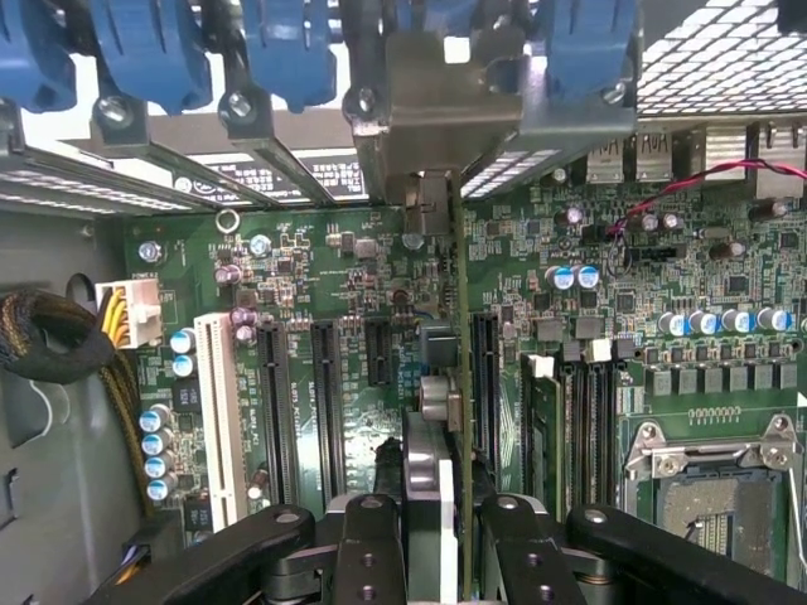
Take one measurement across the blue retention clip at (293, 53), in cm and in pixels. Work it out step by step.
Actual span ≈ 1.1 cm
Opposite edges: (249, 58), (329, 49)
Span in pixels = √((329 - 249)² + (58 - 49)²) = 81 px
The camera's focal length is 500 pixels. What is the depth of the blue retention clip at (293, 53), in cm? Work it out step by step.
Distance = focal length · actual span / span in pixels = 500 · 1.1 / 81 = 6.8 cm
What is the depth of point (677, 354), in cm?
19.8
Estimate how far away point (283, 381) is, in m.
0.193
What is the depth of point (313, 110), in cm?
8.0
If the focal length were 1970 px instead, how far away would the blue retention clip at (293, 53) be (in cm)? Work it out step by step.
Distance = focal length · actual span / span in pixels = 1970 · 1.1 / 81 = 26.8 cm
